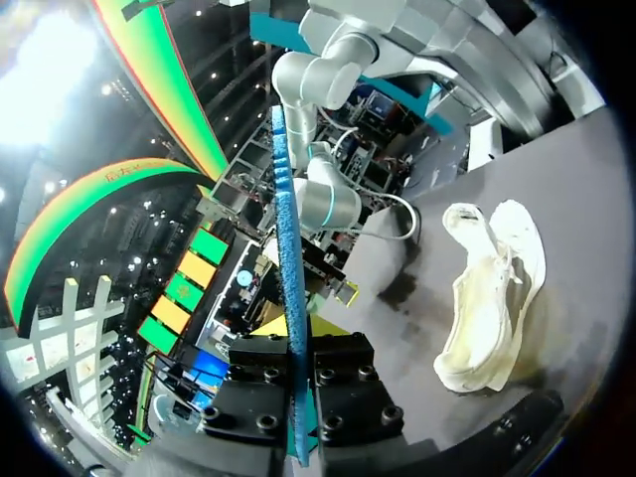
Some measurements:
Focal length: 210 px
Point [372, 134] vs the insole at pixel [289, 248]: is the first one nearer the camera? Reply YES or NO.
NO

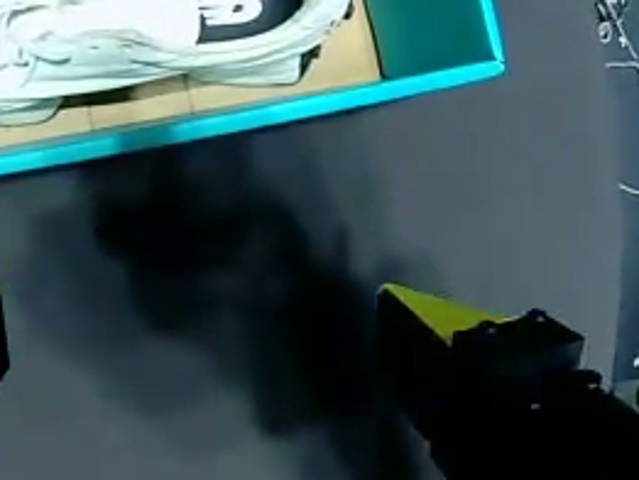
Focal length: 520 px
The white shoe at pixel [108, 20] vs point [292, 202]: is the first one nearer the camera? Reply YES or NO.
YES

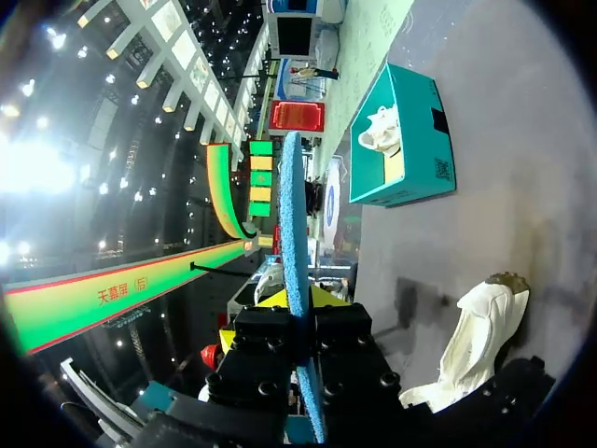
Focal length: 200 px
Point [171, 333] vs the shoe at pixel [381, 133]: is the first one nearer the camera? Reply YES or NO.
NO

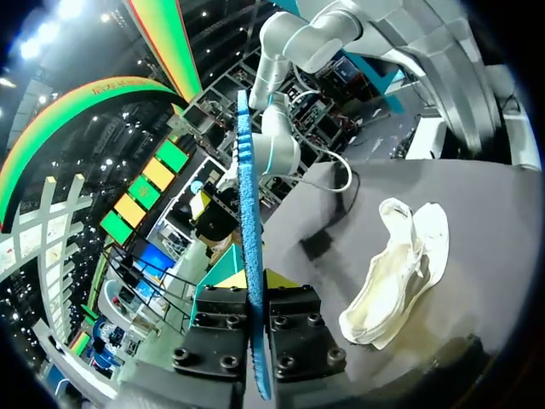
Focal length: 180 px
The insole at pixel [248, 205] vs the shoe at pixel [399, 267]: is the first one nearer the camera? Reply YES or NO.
YES

